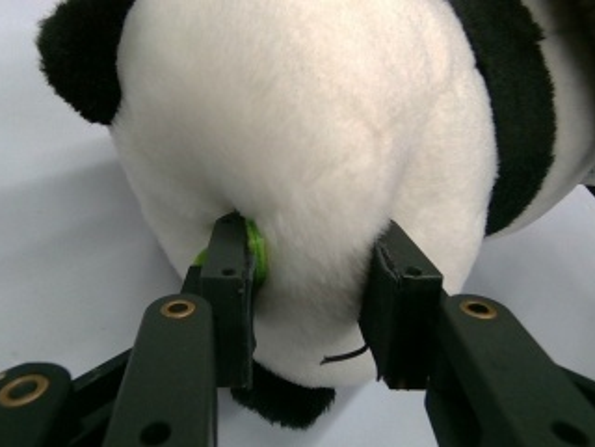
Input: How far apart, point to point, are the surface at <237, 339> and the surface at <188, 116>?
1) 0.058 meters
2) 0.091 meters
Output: 1)
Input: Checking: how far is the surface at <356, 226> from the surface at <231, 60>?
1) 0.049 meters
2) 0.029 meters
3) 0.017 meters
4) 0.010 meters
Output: 1)
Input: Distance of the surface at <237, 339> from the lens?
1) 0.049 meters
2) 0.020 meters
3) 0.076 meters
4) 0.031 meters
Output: 3)
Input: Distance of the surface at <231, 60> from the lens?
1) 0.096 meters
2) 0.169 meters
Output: 1)
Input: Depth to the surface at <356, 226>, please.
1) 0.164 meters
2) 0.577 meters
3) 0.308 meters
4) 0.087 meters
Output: 4)
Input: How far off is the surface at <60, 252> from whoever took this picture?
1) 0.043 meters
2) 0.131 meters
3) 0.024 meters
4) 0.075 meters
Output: 2)
